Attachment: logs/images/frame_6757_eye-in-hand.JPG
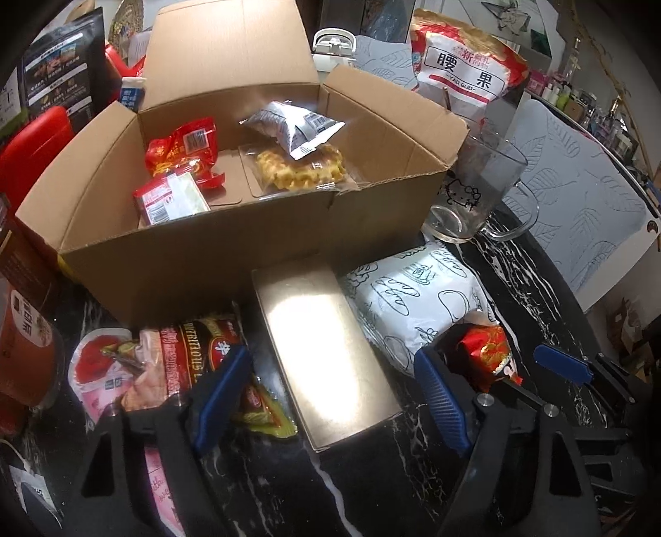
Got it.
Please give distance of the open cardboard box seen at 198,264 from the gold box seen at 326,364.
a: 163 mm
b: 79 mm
b
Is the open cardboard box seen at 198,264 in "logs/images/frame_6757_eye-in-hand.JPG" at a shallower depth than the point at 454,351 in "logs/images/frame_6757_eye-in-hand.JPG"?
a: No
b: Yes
b
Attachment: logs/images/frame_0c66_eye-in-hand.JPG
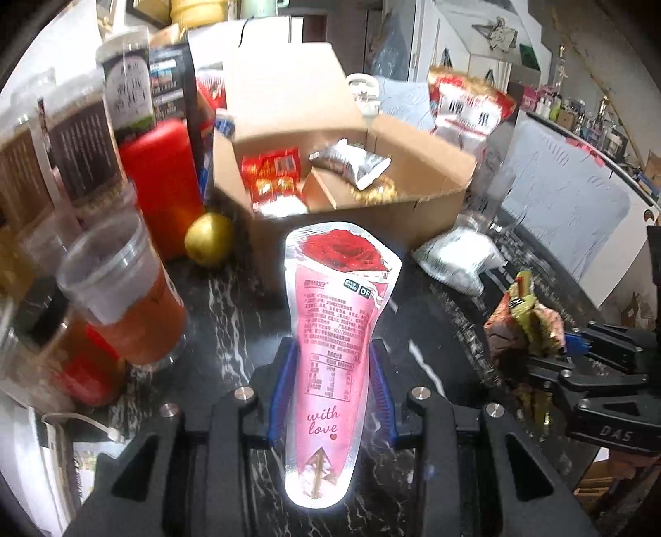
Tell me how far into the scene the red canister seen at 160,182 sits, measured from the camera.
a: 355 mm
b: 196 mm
b
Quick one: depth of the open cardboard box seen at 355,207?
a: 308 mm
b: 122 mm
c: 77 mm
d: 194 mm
d
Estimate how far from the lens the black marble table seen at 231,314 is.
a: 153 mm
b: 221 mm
b
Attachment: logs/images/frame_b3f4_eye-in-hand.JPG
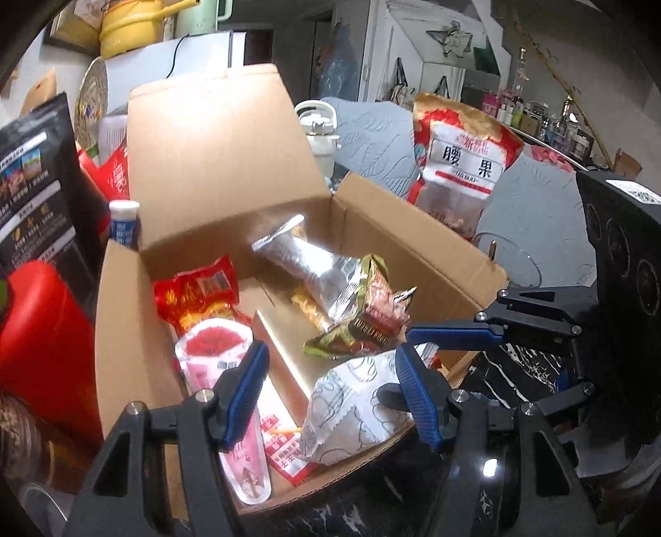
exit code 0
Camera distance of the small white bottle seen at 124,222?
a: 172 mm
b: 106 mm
a
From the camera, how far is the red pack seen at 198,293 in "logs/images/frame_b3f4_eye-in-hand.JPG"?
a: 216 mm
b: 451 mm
a
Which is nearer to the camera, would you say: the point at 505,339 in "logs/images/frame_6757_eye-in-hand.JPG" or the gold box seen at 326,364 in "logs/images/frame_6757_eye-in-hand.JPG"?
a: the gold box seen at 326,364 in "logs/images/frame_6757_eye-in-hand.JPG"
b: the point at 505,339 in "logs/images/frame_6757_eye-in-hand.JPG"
a
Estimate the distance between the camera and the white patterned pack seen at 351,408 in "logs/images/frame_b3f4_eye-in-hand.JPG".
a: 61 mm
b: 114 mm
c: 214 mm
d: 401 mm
b
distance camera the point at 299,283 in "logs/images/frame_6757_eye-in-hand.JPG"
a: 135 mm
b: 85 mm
a
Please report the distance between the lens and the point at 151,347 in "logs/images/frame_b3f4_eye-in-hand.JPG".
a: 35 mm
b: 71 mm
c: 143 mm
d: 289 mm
c
